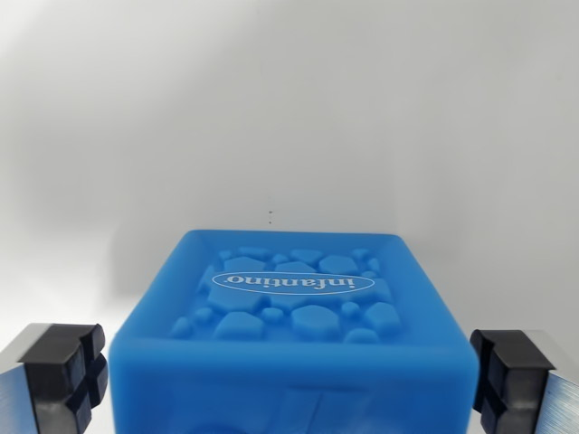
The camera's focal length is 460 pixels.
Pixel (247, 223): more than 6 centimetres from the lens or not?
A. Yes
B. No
A. Yes
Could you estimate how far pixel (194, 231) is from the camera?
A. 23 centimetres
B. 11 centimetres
B. 11 centimetres
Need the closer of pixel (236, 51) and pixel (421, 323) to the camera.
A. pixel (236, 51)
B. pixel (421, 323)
B. pixel (421, 323)
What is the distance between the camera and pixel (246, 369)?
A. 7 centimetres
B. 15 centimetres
A. 7 centimetres
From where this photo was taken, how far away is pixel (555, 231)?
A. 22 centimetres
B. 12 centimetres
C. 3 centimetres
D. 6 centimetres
B. 12 centimetres
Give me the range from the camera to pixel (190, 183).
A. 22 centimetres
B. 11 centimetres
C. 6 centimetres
B. 11 centimetres
